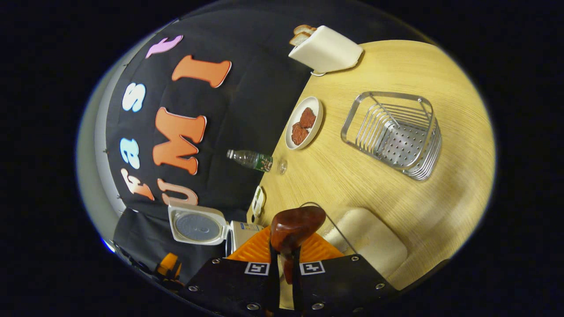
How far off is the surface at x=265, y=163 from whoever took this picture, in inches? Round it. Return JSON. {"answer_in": 19}
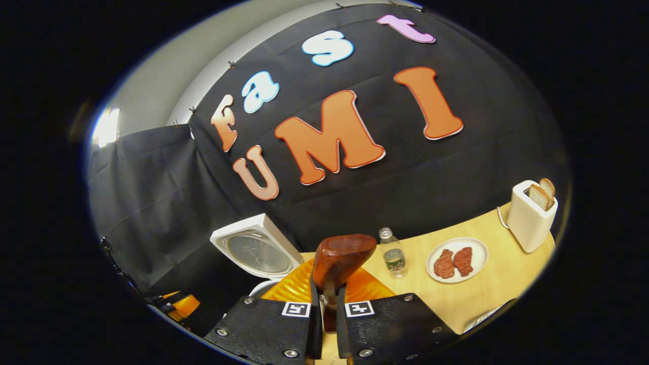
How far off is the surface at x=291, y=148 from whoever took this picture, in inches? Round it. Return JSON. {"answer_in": 25}
